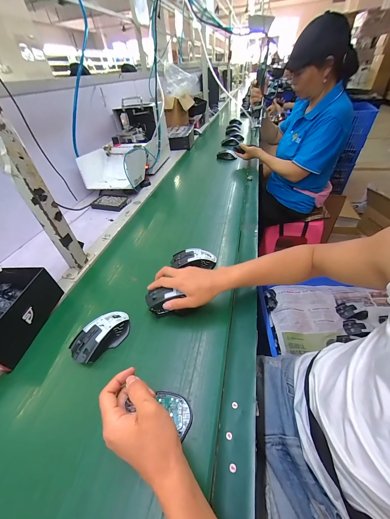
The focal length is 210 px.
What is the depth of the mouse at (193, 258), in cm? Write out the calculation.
Opposite edges: (172, 258), (216, 258)
Real size ≈ 11.6 cm
Apparent size = 216 - 172 = 44 px
Depth = focal length * real size / apparent size = 210 * 11.6 / 44 = 55.4 cm
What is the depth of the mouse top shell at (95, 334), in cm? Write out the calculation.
Opposite edges: (71, 356), (129, 317)
Real size ≈ 13.6 cm
Apparent size = sqrt((129 - 71)^2 + (356 - 317)^2) = 70 px
Depth = focal length * real size / apparent size = 210 * 13.6 / 70 = 40.8 cm
